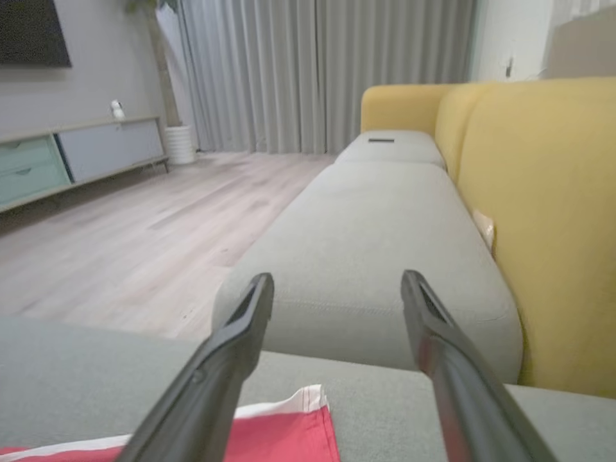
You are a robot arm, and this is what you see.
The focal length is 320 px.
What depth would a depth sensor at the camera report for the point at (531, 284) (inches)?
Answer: 20.0
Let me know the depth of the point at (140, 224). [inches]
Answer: 73.8
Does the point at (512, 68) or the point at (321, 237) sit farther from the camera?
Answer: point at (512, 68)
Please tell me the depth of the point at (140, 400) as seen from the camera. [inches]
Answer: 12.8
